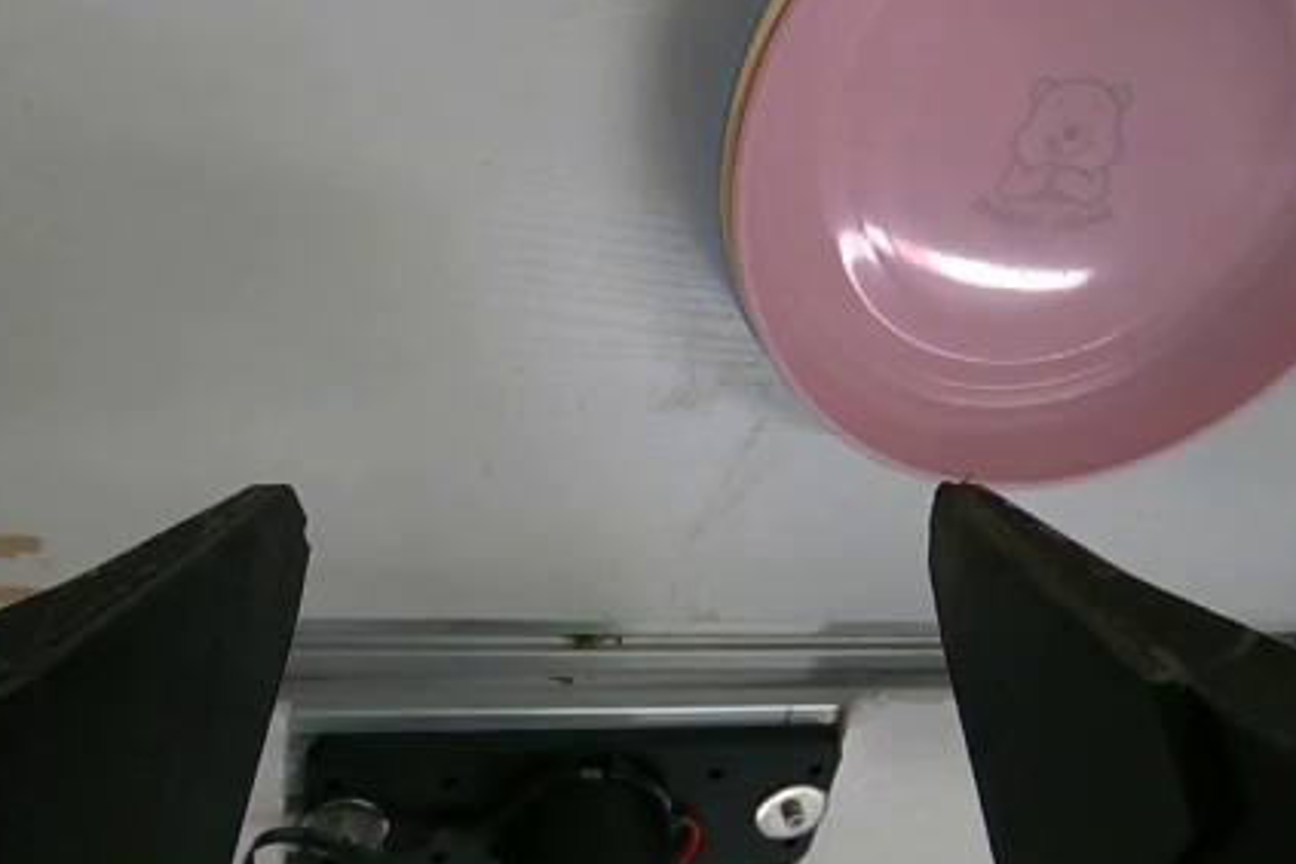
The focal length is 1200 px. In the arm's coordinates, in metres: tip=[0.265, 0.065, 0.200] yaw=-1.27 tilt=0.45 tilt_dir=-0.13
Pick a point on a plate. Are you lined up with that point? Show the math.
Plate: at (1086, 145)
Spot straight below the gripper: (489, 108)
Offset right in the image ≈ 0.164 m
Offset up in the image ≈ -0.015 m
Image right, in the arm's axes = (cos(yaw), sin(yaw)) = (cos(-1.27), sin(-1.27)) = (0.296, -0.955)
Image up, in the arm's axes = (-sin(yaw), cos(yaw)) = (0.955, 0.296)
Move = offset right × image right + offset up × image up = 0.164 × (0.296, -0.955) + (-0.015) × (0.955, 0.296) = (0.034, -0.161) m
New position = tip + move = (0.265, 0.065) + (0.034, -0.161) = (0.299, -0.096) m
Distance to move = √(0.034² + (-0.161)²) = 0.165 m
Lined up (within 0.02 m)? 0.165 ≥ 0.02, so no
